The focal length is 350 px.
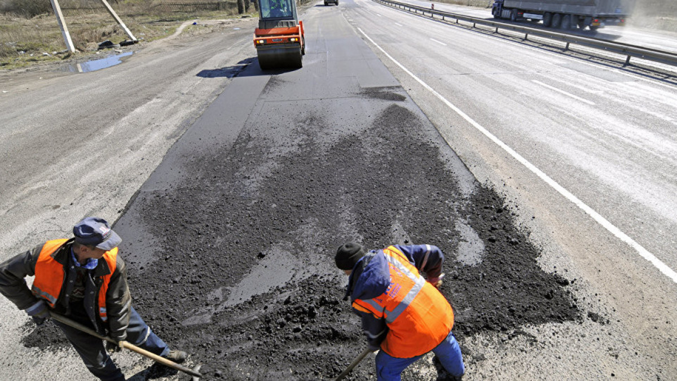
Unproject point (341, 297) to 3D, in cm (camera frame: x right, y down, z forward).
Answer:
(3, 117, 382)

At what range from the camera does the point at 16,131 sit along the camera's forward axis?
9.19 meters

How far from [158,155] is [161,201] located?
212 centimetres

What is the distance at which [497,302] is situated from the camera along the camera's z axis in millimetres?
3670

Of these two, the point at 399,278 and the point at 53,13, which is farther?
the point at 53,13

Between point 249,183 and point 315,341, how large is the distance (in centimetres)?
348

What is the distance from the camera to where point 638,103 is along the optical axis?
9484 millimetres

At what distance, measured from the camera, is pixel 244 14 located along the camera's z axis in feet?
136

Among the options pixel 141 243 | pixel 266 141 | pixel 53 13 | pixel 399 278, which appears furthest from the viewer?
pixel 53 13

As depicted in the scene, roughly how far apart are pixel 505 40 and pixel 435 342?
22.1 m

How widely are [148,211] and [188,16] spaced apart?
1615 inches

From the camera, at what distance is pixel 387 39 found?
21.1m

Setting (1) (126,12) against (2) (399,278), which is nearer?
(2) (399,278)

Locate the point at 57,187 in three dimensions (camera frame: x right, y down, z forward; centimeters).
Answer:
(-526, -6, 655)

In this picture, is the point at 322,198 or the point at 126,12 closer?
the point at 322,198

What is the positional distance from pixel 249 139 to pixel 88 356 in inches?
224

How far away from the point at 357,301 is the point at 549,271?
2.90 metres

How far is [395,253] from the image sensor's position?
2547 mm

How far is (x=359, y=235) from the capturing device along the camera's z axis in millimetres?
4797

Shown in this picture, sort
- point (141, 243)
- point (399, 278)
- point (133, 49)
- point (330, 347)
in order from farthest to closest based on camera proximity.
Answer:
point (133, 49) → point (141, 243) → point (330, 347) → point (399, 278)

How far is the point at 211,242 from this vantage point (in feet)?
15.6

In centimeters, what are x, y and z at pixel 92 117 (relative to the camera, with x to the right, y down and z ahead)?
(-698, -206, 993)

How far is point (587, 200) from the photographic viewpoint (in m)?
5.39
